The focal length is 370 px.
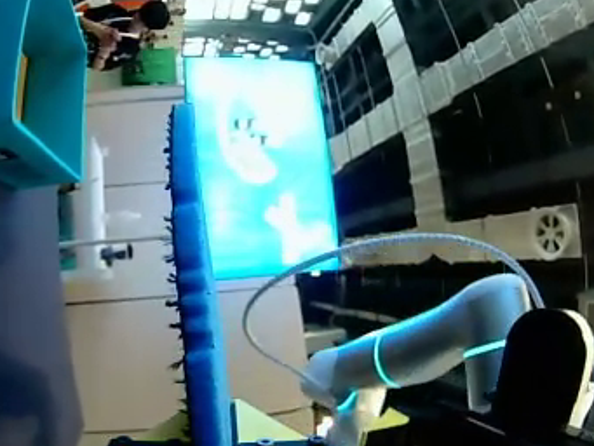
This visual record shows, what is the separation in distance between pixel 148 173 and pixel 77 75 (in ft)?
5.919

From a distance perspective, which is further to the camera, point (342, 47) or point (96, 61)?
point (342, 47)

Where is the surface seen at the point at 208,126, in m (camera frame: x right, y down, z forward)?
(-0.377, -0.432, 1.554)

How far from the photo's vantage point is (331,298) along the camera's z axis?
6987 mm

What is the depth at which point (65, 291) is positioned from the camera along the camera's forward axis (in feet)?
6.307

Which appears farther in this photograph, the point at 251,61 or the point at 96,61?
the point at 96,61

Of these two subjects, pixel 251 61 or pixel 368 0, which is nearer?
pixel 251 61

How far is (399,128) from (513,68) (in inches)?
86.52

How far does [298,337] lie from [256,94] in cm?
148.8

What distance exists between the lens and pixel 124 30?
75.63 inches

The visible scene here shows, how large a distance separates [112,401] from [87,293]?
69.4 centimetres

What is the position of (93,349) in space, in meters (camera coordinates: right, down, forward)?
(-1.204, 0.752, 1.866)

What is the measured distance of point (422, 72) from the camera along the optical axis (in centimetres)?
502.9

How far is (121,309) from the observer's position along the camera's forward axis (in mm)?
1995

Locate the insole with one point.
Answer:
(199, 340)

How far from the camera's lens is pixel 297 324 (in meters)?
2.313

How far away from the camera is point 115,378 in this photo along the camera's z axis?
1.855 m

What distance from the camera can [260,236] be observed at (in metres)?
1.592
